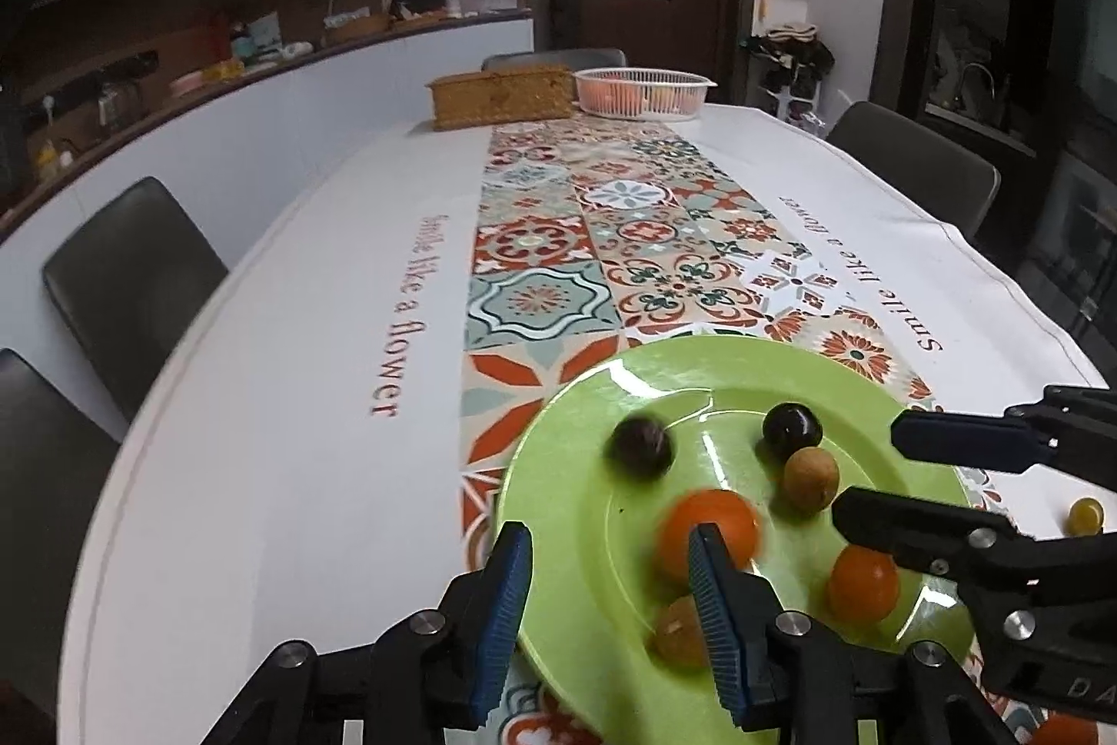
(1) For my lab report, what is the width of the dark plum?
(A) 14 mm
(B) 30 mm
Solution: B
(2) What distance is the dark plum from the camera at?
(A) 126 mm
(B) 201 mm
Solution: B
